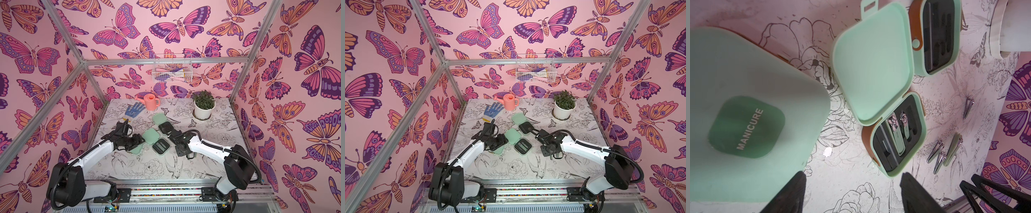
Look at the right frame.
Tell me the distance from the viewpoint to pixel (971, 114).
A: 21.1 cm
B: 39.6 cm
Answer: B
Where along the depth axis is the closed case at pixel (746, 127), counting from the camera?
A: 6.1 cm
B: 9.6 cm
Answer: B
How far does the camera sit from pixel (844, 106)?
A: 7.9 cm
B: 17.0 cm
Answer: B
